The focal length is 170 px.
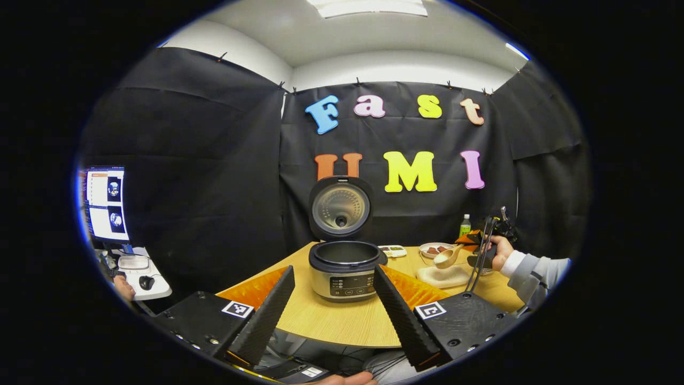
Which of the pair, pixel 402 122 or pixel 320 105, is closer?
pixel 402 122

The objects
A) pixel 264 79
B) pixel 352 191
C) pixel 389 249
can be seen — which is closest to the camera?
pixel 352 191

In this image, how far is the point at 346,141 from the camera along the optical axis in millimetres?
1085

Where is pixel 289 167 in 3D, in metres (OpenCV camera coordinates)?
(-0.353, -0.207, 1.111)

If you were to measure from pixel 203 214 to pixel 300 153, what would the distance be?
0.762 meters

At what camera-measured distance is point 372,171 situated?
1.053 metres

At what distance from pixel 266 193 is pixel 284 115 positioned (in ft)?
2.278

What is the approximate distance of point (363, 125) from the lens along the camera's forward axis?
106.5 cm

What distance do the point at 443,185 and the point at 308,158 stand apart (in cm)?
92.1

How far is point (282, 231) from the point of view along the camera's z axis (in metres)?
1.128

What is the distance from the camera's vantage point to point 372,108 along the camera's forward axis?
1048 mm

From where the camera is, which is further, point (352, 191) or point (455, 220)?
point (455, 220)

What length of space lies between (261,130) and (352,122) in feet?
2.046

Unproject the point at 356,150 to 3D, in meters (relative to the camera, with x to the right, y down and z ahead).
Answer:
(0.094, -0.324, 1.074)

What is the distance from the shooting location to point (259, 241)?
94.8 cm

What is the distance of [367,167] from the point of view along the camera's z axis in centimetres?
106.0

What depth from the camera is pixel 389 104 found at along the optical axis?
102.4 cm

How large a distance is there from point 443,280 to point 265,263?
102.6cm

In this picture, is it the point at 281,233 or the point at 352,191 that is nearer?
the point at 352,191

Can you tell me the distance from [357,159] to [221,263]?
1.101 meters

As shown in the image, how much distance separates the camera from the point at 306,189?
1.095 metres

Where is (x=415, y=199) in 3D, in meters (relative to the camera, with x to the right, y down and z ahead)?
(0.460, 0.034, 0.993)

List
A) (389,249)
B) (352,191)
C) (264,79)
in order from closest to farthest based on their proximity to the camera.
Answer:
(352,191) < (389,249) < (264,79)
